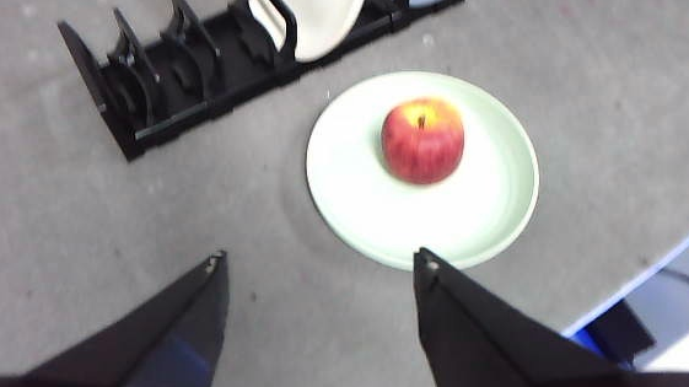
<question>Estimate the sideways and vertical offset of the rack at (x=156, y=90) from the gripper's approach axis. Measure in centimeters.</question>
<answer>15.1 cm to the left, 5.0 cm down</answer>
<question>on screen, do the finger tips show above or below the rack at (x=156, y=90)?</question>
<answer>Below</answer>
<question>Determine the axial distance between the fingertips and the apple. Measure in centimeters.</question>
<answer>Around 33.4 cm</answer>
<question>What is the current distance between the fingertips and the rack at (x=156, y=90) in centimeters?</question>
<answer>Around 41.3 cm</answer>
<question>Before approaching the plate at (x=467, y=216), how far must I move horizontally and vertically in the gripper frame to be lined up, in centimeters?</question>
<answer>12.5 cm to the right, 14.6 cm down</answer>
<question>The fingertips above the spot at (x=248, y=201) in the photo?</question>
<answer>No</answer>
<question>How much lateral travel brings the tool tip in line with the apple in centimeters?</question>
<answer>8.6 cm to the right</answer>
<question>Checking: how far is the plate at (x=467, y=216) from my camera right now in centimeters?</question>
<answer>Around 48.0 cm</answer>
